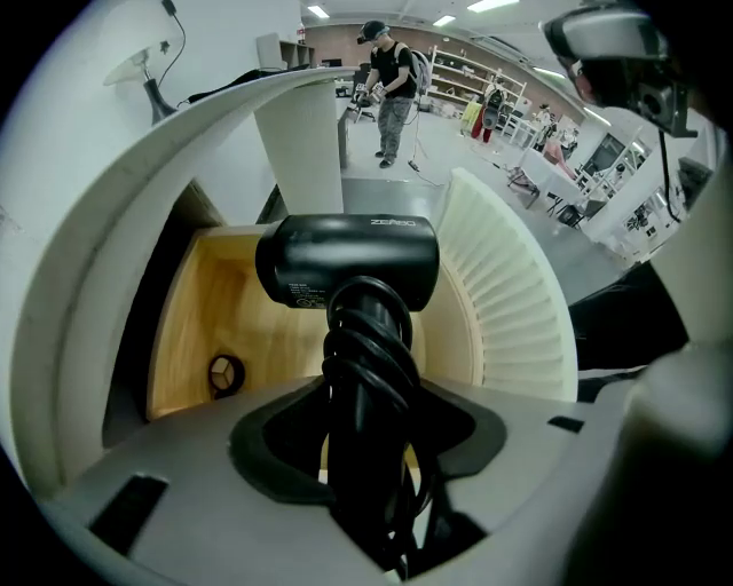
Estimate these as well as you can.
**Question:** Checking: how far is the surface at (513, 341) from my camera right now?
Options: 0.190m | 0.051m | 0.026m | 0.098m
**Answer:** 0.098m

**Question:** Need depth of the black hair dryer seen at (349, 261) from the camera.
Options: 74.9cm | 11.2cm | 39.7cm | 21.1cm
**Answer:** 11.2cm

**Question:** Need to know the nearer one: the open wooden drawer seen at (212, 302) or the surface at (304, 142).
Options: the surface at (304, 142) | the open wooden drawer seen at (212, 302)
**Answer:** the open wooden drawer seen at (212, 302)

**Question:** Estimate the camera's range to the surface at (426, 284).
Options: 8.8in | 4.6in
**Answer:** 4.6in

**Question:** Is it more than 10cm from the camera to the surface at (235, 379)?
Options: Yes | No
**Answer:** Yes

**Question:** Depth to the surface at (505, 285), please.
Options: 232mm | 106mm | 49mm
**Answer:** 106mm

